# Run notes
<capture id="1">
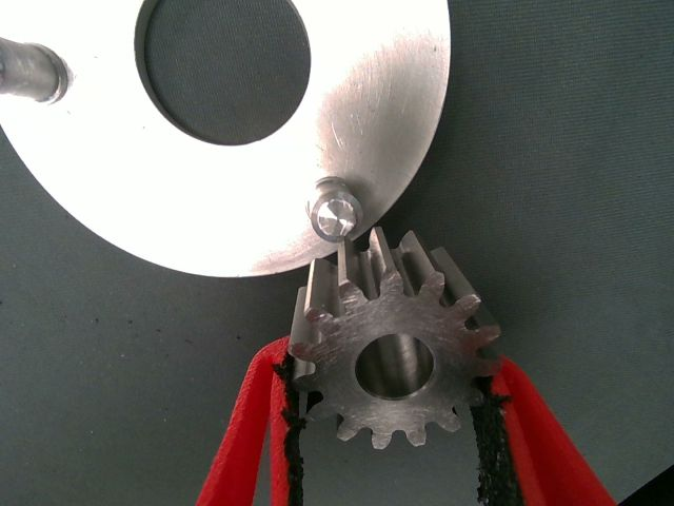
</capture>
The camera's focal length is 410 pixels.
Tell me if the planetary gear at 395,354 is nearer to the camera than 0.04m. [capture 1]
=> No.
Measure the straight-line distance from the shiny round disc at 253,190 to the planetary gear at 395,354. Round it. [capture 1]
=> Approx. 0.07m.
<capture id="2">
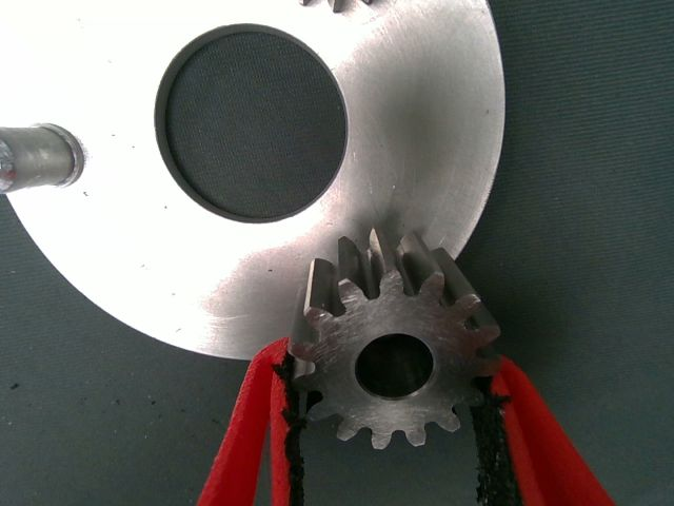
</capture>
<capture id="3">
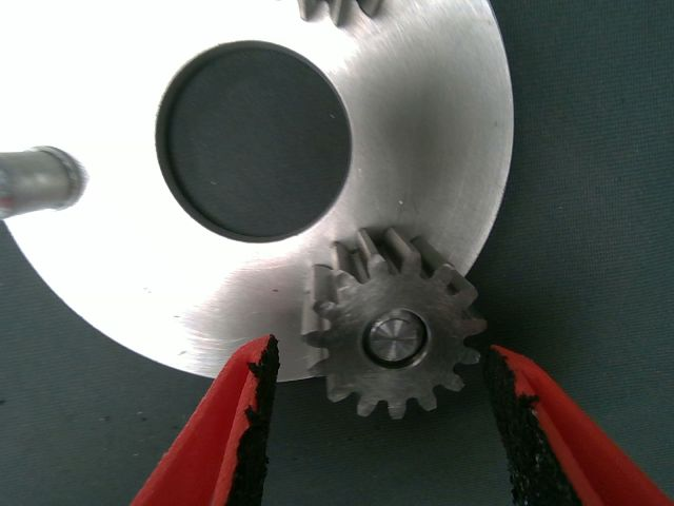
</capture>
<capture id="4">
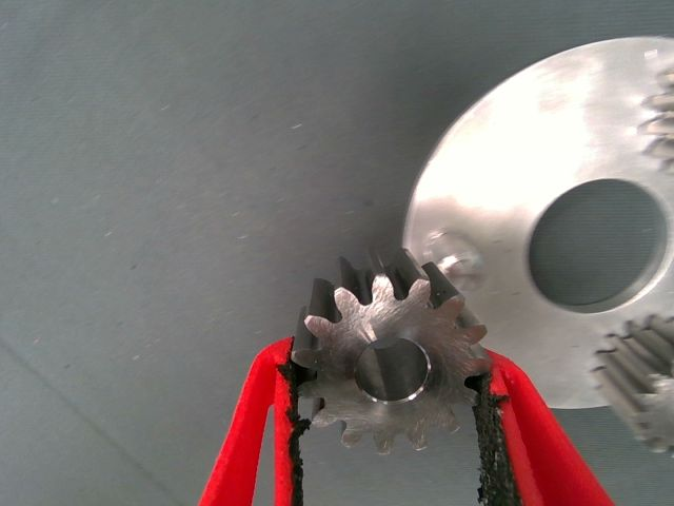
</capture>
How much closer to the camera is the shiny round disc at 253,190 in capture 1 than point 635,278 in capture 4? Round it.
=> 0.02m.
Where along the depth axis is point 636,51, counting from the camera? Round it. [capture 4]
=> Approx. 0.12m.
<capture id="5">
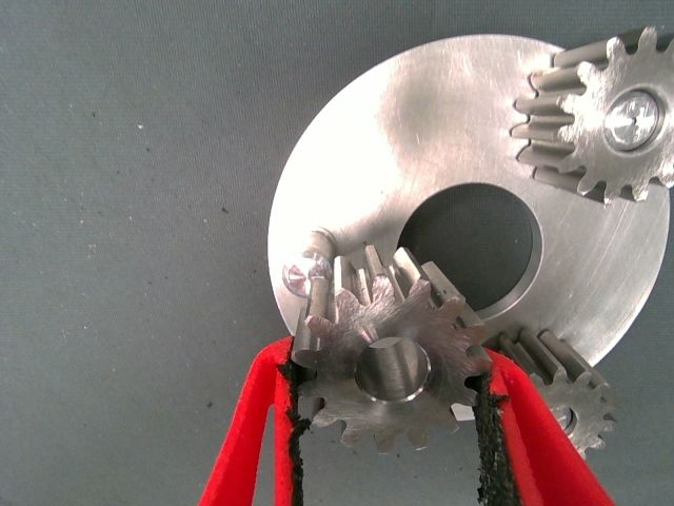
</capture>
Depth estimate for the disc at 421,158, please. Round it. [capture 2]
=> Approx. 0.11m.
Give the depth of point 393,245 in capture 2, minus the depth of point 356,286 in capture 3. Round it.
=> 0.03m.
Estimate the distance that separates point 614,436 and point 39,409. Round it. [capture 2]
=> Approx. 0.21m.
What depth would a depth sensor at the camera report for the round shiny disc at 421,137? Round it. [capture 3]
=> Approx. 0.10m.
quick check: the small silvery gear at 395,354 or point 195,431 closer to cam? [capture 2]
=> The small silvery gear at 395,354.
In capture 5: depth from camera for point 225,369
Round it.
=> Approx. 0.16m.
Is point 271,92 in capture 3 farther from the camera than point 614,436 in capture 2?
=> No.
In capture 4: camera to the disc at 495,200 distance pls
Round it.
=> Approx. 0.14m.
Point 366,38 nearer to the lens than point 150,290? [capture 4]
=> Yes.
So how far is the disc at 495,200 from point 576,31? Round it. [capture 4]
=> Approx. 0.06m.
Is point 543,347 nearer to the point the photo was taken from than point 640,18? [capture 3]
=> No.
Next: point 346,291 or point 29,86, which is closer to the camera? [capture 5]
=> Point 346,291.
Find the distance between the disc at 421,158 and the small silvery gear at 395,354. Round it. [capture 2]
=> Approx. 0.05m.
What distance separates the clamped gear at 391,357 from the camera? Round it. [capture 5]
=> Approx. 0.09m.
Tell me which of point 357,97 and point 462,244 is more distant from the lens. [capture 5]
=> Point 462,244.
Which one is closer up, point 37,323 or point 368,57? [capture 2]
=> Point 368,57.
